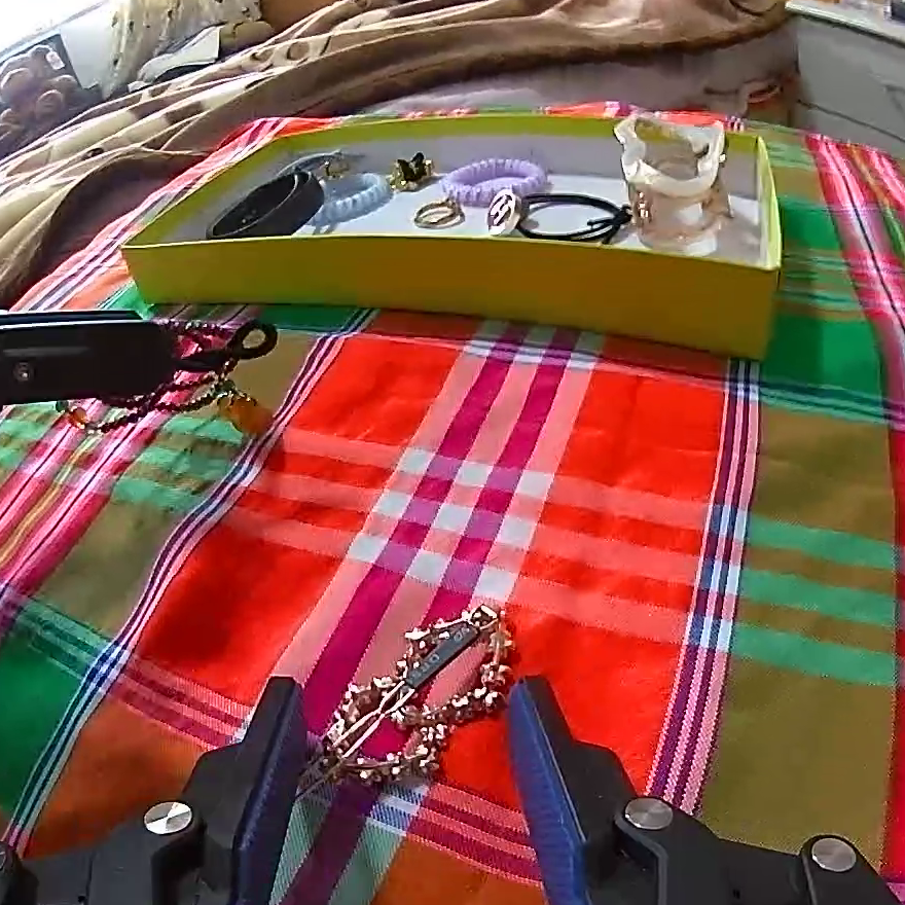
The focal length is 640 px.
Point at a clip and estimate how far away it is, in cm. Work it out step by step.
Pixel: (422, 710)
Endpoints: (344, 779), (504, 614)
Size in pixels = sqrt((504 - 344)**2 + (779 - 614)**2) = 230 px
Actual size ~ 5.0 cm
Depth = focal length * actual size / size in pixels = 640 * 5.0 / 230 = 13.9 cm
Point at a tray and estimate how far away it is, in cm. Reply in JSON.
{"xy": [459, 288], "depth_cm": 20.2}
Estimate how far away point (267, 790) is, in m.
0.085
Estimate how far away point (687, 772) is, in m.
0.107
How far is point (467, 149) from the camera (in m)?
0.294
